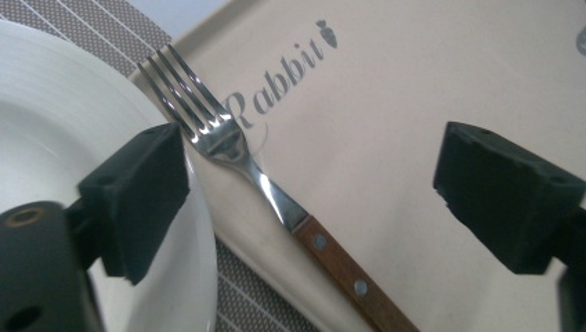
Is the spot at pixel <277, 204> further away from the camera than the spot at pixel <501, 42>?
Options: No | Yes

No

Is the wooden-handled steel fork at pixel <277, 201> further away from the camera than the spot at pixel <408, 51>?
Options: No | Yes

No

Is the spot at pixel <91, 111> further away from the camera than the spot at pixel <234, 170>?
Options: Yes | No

No

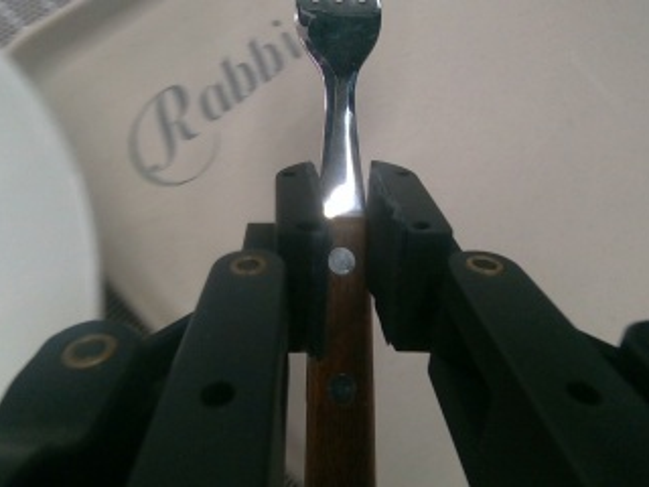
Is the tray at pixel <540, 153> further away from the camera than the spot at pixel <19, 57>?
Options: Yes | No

Yes

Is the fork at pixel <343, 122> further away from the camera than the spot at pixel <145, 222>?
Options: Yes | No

No

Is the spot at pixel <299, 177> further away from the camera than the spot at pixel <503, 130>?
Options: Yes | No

No

